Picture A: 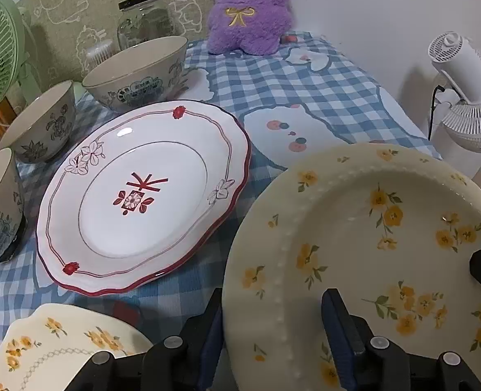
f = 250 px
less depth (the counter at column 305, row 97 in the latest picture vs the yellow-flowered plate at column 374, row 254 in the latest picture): the yellow-flowered plate
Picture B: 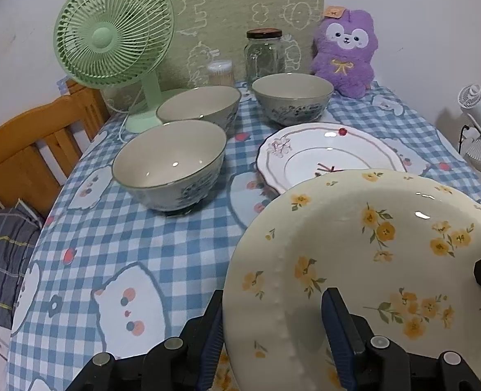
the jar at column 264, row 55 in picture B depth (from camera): 45 cm
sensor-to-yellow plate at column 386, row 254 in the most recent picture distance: 14 cm
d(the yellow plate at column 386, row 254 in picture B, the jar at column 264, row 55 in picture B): 45 cm
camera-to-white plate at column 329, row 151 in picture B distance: 33 cm
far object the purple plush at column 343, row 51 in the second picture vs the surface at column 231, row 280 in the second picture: the purple plush at column 343, row 51 in the second picture
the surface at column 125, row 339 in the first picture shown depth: 9 cm
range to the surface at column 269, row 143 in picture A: 21 cm
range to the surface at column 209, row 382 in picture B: 7 cm
